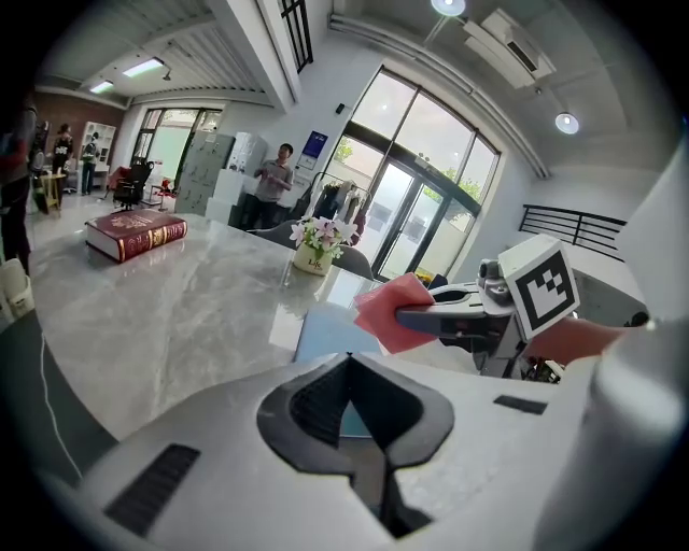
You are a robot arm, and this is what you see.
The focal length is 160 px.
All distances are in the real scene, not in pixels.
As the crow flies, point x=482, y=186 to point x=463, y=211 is 2.9 feet.
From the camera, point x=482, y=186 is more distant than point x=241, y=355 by 9.1 feet.
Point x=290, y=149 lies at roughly 6.1 feet from the camera.
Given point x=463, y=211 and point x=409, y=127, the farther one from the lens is point x=463, y=211.
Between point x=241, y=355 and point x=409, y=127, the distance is 13.5 feet.
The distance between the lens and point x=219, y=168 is 6.4 feet.
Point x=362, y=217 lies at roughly 9.3 feet from the camera.
